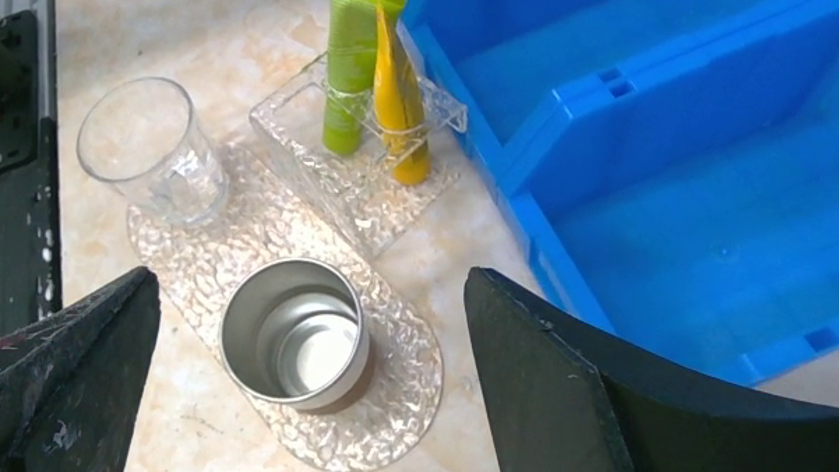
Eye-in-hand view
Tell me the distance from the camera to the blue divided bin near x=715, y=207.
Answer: 37.8 centimeters
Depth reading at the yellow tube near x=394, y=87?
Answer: 34.0 centimeters
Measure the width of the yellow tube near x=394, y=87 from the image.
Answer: 2.7 centimeters
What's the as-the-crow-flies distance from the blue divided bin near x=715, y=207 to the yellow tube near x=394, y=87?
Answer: 22.1 centimeters
